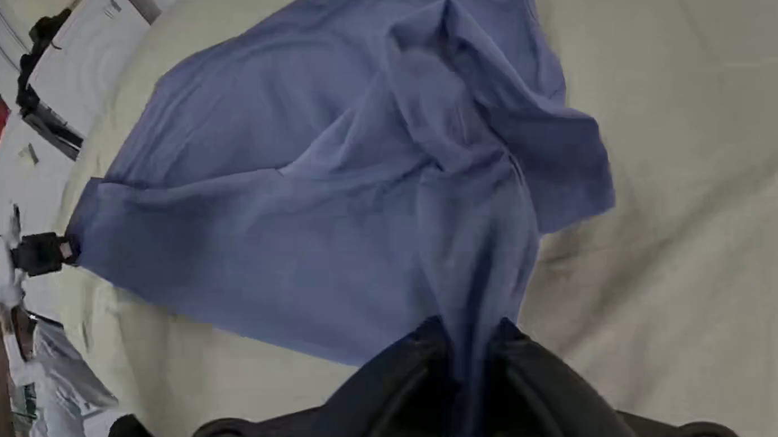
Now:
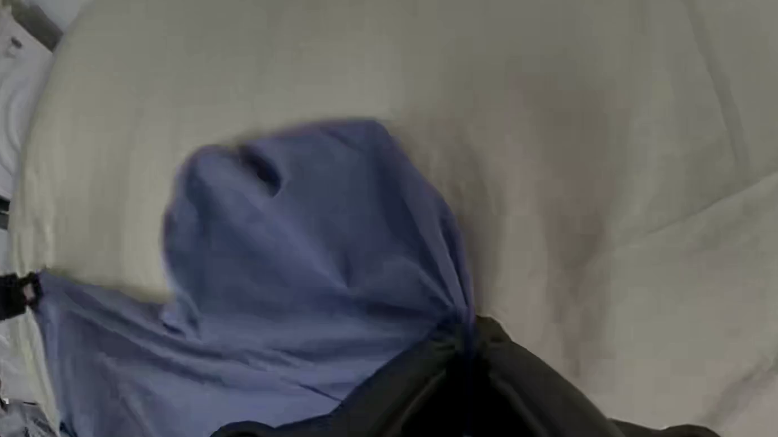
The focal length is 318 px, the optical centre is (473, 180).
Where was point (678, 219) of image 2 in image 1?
[658, 72]
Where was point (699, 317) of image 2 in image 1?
[681, 124]
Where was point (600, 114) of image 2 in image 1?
[608, 25]
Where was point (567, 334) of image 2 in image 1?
[591, 116]
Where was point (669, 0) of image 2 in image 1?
out of view
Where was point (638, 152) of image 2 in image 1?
[630, 41]
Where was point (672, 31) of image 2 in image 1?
out of view
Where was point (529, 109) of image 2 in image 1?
[568, 21]
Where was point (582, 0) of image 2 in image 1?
out of view
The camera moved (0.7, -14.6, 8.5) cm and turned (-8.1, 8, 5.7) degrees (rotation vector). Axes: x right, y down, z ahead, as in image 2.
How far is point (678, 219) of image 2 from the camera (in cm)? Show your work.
Same point in image 1: (658, 72)
Lens distortion: too large to triangulate
Depth by eye ~ 13.0 cm
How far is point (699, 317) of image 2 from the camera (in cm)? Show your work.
Same point in image 1: (681, 124)
Lens distortion: too large to triangulate
Depth by eye ~ 11.7 cm
